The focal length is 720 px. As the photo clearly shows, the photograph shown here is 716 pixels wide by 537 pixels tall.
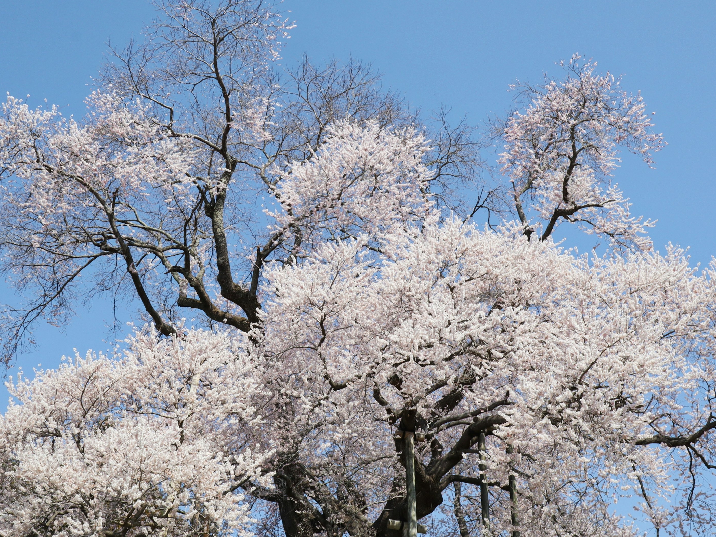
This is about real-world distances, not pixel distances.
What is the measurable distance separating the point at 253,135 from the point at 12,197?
523 centimetres

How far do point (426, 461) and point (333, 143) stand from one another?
21.6 feet

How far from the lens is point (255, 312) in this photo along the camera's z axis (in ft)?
44.1

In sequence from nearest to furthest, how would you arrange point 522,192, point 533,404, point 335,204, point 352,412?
1. point 533,404
2. point 352,412
3. point 335,204
4. point 522,192

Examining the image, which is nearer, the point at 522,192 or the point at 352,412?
the point at 352,412

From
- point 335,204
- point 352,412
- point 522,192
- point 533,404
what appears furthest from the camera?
point 522,192

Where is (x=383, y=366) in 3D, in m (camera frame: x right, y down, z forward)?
(0.39, 1.49, 10.80)

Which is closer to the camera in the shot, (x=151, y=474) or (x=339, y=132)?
(x=151, y=474)

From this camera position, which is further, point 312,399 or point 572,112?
point 572,112

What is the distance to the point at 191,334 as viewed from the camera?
1190cm

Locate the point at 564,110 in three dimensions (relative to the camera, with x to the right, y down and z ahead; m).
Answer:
(4.58, -3.52, 15.91)

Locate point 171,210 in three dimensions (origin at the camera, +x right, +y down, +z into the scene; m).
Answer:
(-4.21, -1.32, 16.25)

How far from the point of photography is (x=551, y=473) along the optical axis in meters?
9.05

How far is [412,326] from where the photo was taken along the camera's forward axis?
34.8ft

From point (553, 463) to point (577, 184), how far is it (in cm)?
851

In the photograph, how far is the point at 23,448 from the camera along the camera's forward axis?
10.9m

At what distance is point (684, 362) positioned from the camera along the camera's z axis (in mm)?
10734

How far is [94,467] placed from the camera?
9.29 meters

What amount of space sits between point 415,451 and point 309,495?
270 cm

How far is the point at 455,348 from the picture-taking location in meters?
10.8

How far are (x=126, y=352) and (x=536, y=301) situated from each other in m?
7.10

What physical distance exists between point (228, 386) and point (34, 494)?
3115 mm

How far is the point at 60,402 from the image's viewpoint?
11.7m
